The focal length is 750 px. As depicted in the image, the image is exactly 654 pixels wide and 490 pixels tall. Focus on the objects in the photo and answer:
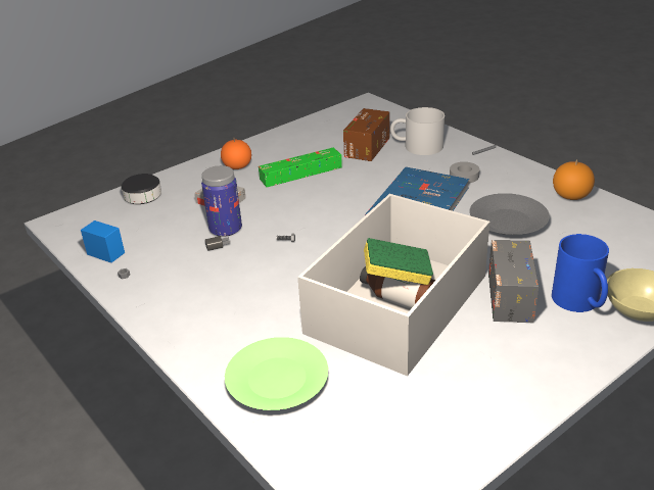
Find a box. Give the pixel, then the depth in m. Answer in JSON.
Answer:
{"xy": [512, 281], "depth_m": 1.237}

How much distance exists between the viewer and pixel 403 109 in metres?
2.004

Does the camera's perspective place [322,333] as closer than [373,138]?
Yes

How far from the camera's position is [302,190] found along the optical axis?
1673 millimetres

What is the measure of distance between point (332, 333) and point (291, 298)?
0.504 ft

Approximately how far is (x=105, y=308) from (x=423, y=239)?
59.5cm

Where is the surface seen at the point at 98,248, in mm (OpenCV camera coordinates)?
(-445, 7, 1467)

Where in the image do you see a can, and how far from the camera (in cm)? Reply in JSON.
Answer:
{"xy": [141, 189], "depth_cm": 163.9}

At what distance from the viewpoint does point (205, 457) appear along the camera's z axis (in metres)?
1.844

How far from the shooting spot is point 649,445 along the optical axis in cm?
181.2

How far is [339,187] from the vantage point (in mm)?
1677

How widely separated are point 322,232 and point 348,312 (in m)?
0.377

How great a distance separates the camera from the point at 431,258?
56.02 inches

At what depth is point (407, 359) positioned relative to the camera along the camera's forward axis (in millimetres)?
1158

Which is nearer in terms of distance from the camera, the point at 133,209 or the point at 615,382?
the point at 615,382

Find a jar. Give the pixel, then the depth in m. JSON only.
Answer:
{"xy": [221, 200], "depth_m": 1.478}

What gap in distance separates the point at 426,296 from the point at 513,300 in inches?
7.22

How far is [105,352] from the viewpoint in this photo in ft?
7.156

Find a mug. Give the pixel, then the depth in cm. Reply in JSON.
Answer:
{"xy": [580, 275], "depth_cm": 124.2}

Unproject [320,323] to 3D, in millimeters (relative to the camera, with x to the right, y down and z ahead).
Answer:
(-11, 128, 1231)

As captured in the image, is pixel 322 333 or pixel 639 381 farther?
pixel 639 381
